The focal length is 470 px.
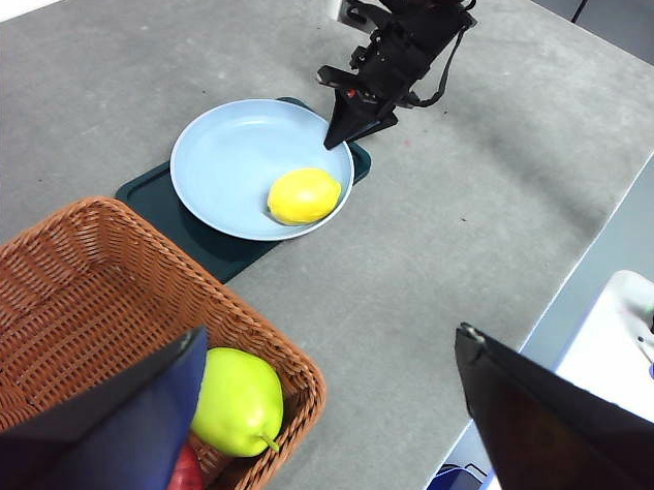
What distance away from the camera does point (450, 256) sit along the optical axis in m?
0.525

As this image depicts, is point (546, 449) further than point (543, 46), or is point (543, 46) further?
point (543, 46)

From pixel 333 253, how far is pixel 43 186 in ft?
1.063

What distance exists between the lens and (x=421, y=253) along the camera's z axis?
0.523 metres

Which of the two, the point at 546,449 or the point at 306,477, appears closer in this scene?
the point at 546,449

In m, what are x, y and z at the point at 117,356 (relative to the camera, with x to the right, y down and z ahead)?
(-0.184, 0.098, 0.417)

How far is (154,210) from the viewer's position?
51.4 cm

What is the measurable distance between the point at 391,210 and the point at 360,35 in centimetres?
34.6

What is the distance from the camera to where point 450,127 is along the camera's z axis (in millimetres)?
647

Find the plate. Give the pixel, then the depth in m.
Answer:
(231, 152), 0.571 m

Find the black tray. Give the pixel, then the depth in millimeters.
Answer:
(203, 240), 498 millimeters

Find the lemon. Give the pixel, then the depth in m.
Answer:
(304,196), 0.487 m

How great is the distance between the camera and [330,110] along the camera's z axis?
0.640m

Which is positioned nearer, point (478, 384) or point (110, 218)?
point (478, 384)

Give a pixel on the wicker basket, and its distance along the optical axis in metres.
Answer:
(67, 298), 0.441 metres

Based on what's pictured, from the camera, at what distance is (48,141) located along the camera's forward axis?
0.556 m

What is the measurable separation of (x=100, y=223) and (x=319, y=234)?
21.9cm

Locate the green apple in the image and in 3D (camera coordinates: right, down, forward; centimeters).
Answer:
(238, 401), at (-6.3, 11.1, 33.3)

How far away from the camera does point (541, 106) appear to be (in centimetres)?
69.3

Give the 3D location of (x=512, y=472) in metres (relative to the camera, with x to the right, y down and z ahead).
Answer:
(0.040, 0.049, 0.101)

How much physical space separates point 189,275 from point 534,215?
41.3cm

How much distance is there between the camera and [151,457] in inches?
3.86
